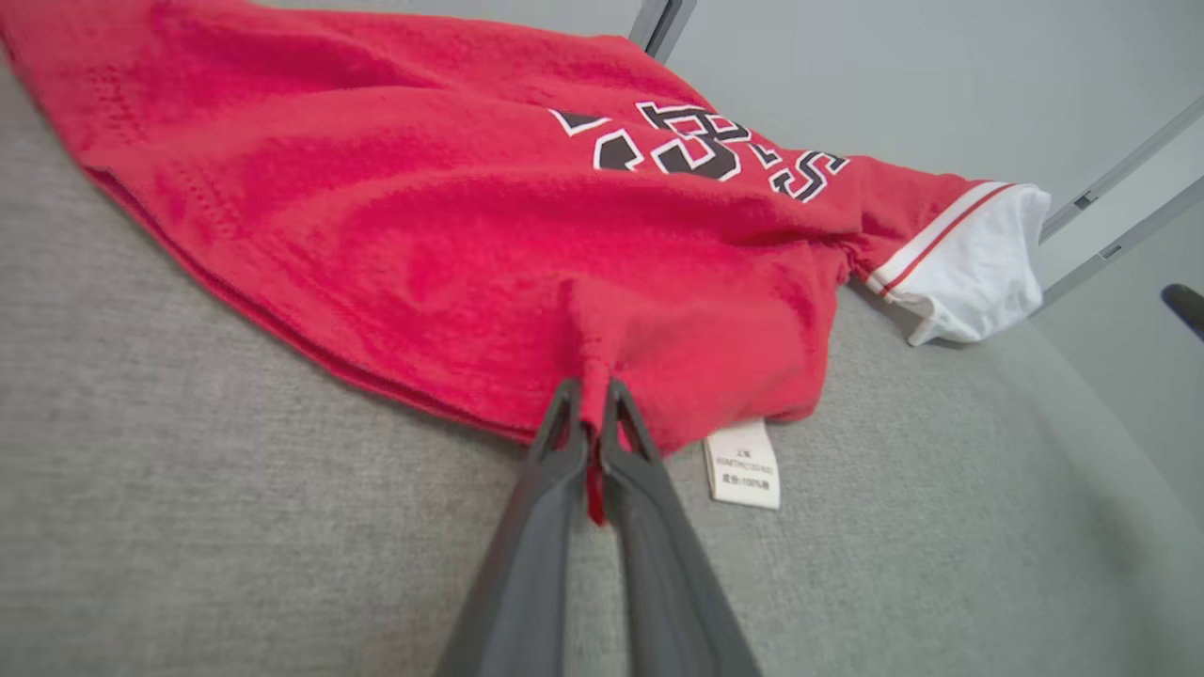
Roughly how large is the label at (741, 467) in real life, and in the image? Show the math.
Actual size ≈ 2.6 cm
Endpoints: (734, 424), (748, 504)
Size in the image = sqrt((748 - 734)^2 + (504 - 424)^2) = 81 px
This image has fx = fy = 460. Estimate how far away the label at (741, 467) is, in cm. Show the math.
Distance = focal length * actual size / size in the image = 460 * 2.6 / 81 = 14.8 cm
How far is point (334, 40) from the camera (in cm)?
15.3
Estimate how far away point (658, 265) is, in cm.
18.0
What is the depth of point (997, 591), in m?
0.179
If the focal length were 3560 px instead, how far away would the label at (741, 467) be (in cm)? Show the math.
Distance = focal length * actual size / size in the image = 3560 * 2.6 / 81 = 114.3 cm
